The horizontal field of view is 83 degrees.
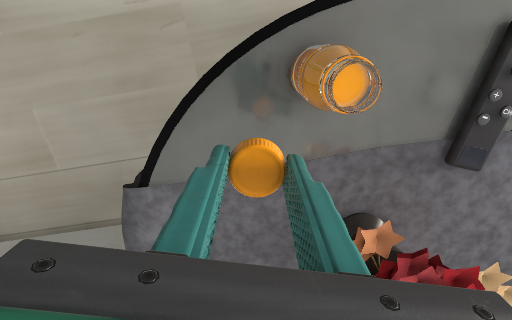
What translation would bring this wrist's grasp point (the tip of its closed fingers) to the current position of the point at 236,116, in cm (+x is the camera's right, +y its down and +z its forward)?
(-2.4, -5.6, 14.2)

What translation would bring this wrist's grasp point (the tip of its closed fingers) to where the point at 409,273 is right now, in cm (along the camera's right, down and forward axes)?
(13.2, 9.4, 4.2)

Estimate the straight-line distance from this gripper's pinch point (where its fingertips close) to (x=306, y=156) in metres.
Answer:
0.173

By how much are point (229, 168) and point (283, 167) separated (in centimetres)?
3.6

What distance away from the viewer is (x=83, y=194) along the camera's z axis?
91.1cm

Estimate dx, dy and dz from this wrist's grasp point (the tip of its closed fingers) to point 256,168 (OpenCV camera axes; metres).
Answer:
(0.000, 0.002, -0.012)

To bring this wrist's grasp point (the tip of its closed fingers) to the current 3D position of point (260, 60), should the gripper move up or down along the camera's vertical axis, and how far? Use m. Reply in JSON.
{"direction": "up", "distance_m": 0.116}

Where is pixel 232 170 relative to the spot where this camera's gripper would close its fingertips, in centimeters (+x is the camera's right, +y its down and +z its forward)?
(-1.6, 0.3, -1.2)

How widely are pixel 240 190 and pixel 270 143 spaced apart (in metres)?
0.039

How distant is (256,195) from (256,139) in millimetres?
39

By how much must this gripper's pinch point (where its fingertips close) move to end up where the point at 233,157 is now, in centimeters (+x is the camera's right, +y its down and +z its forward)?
(-1.6, -0.5, -1.5)

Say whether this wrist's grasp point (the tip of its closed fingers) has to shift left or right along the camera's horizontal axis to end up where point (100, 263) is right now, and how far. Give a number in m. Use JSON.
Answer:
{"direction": "left", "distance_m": 0.038}

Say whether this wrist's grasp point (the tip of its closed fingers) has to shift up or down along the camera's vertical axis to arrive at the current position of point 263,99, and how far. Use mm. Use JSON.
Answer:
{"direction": "up", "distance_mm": 75}

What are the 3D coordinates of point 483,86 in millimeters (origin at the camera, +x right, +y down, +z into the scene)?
(257, -83, 328)

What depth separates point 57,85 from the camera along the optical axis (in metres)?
0.792

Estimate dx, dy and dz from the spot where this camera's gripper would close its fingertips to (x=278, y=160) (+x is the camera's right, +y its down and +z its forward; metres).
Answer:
(0.015, -0.003, -0.014)

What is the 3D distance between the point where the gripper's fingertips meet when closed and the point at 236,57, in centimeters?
16.9

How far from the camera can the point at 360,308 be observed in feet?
0.223

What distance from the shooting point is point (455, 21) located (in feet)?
1.031

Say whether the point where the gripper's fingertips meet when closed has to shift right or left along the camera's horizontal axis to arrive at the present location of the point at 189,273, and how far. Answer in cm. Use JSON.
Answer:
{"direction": "left", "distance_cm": 1.7}
